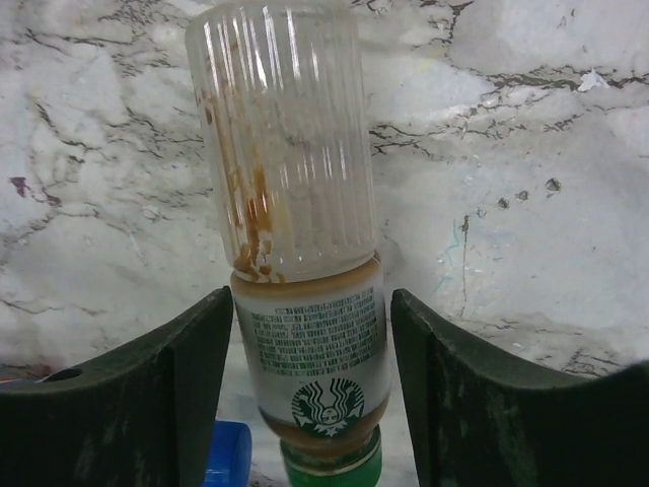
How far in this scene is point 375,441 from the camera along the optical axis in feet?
0.479

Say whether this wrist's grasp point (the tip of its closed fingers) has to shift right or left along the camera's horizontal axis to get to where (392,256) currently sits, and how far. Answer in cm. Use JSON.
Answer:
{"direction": "right", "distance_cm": 3.3}

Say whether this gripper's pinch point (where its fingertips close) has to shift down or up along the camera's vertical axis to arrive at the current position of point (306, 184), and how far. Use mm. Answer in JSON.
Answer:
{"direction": "up", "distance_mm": 38}

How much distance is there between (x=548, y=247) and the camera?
15.7 centimetres

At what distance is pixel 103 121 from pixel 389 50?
119 millimetres

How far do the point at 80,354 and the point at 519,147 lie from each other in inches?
8.74

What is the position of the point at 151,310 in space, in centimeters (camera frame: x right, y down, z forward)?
(-8.3, 3.0, 18.6)

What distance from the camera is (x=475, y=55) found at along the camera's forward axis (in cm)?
14.2

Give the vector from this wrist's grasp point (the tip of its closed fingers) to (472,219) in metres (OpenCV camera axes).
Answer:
(0.063, -0.030, 0.009)

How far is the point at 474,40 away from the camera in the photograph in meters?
0.140

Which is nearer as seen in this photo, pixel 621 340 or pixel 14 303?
pixel 621 340

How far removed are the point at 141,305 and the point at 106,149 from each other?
0.235 feet

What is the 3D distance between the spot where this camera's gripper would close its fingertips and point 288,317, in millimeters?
27

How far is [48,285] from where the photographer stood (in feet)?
0.617

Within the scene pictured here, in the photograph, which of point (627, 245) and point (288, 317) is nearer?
point (288, 317)

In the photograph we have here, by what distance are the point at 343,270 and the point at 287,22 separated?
2.85 inches

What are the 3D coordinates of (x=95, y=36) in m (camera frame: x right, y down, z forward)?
(-0.091, -0.083, 0.154)

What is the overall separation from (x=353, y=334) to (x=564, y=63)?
120mm

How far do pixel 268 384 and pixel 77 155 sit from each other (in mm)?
127

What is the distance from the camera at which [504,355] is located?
0.276 ft

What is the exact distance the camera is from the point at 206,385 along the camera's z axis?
11.7 cm

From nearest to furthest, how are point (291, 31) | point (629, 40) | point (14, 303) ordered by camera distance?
point (291, 31) → point (629, 40) → point (14, 303)

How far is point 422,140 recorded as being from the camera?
0.497ft

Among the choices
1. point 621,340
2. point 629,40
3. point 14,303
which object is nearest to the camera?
point 629,40

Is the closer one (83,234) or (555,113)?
(555,113)

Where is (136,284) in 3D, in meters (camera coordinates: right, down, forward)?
(-0.088, 0.018, 0.183)

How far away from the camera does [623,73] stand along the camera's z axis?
138 mm
